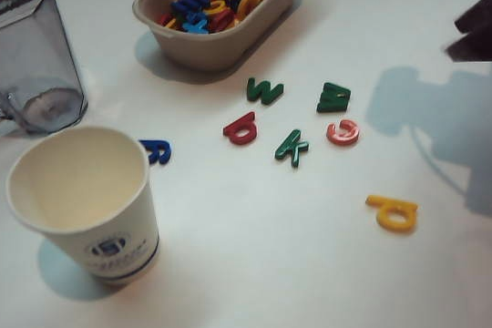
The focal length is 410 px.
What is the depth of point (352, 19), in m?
0.41
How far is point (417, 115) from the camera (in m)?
0.33
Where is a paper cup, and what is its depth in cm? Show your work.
Pixel: (78, 189)
Endpoints: (32, 147), (158, 239)
Span in the image = √((158 − 32)² + (239 − 147)²) = 156 px
Actual span ≈ 9.0 cm
Depth = focal length × actual span / span in the image = 410 × 9.0 / 156 = 23.7 cm
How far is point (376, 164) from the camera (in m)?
0.31
